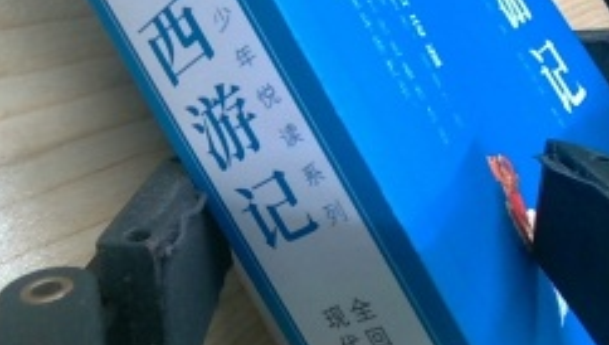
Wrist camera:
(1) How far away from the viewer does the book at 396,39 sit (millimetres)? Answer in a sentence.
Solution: Measured from the camera, the book at 396,39 is 91 mm away.
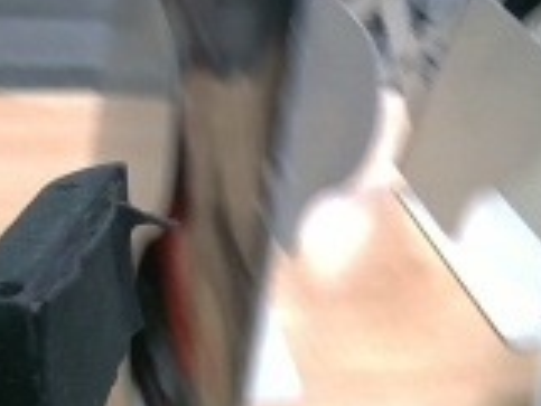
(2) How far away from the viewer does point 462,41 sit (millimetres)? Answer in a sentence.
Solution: Measured from the camera, point 462,41 is 417 mm away.
